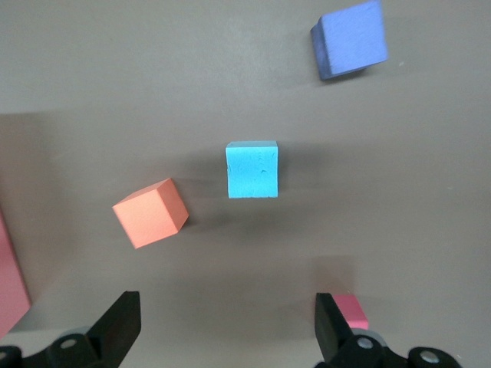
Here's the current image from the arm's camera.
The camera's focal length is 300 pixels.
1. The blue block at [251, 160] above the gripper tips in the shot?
Yes.
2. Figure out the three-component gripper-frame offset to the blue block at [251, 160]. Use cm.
Approximately 1.4 centimeters right, 7.7 centimeters up and 17.8 centimeters forward.
